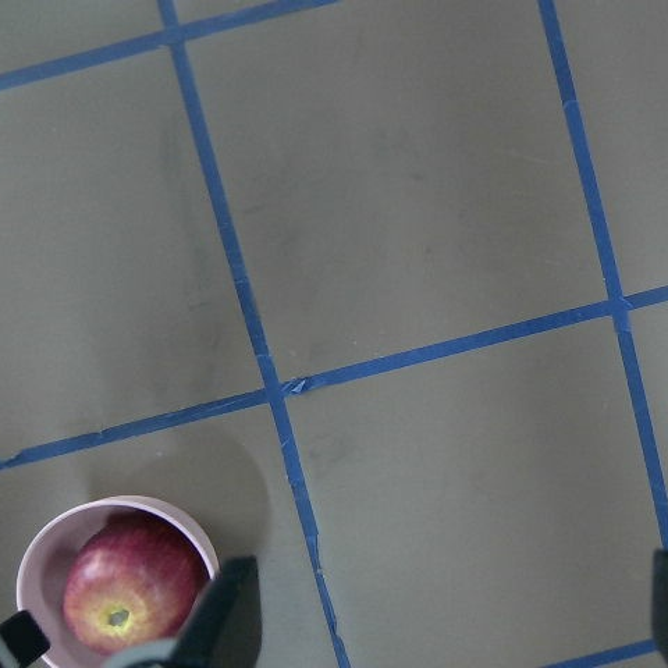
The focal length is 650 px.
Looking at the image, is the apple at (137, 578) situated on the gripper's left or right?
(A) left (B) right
A

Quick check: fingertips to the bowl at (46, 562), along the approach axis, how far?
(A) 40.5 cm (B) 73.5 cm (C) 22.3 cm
C

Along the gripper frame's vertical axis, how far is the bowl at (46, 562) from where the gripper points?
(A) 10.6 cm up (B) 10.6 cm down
B

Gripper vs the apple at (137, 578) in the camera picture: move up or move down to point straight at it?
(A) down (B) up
A

